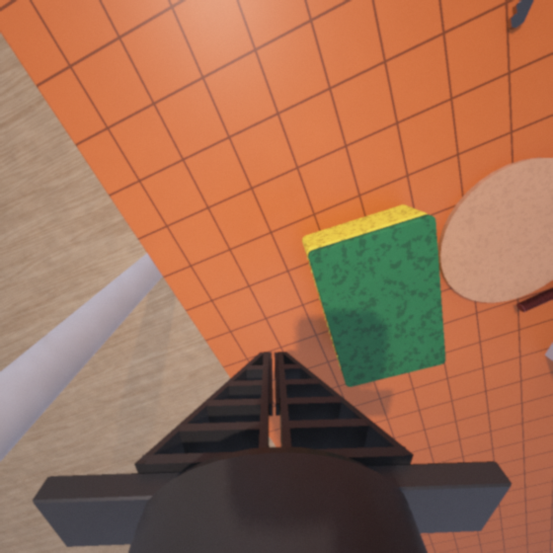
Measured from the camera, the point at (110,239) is 108.4 cm away.
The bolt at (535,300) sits 19.9 cm from the camera.
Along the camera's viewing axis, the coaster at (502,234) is 18.3 cm out.
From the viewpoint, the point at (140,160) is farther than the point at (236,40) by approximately 2.3 cm.
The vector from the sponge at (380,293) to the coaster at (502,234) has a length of 10.1 cm.
